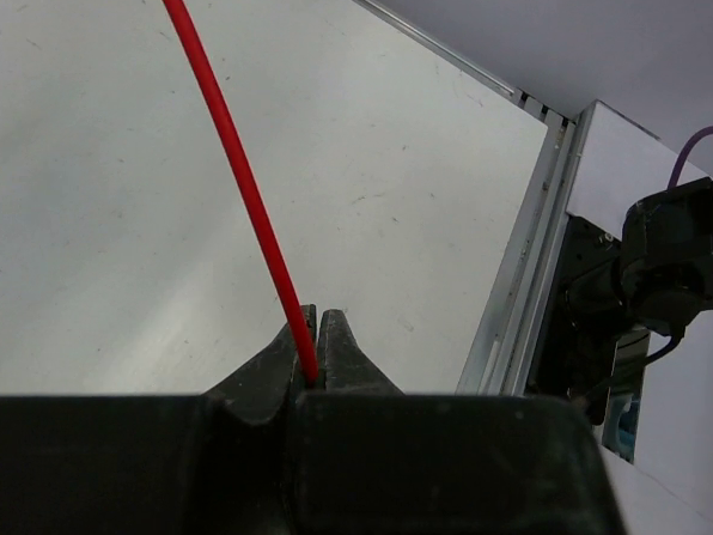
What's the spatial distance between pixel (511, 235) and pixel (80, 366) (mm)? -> roughly 378 mm
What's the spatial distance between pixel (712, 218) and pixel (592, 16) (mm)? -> roughly 306 mm
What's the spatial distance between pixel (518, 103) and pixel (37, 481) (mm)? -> roughly 616 mm
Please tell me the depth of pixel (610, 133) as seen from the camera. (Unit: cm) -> That's 56.7 cm.
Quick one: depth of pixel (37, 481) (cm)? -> It's 3.0 cm away.
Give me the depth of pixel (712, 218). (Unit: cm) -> Somewhere near 31.1 cm.
